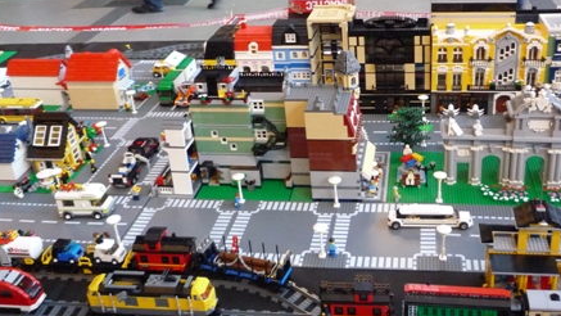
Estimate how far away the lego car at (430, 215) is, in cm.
144.6
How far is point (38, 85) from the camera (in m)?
2.206
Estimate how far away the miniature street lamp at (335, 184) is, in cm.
152.3
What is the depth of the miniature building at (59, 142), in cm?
179.0
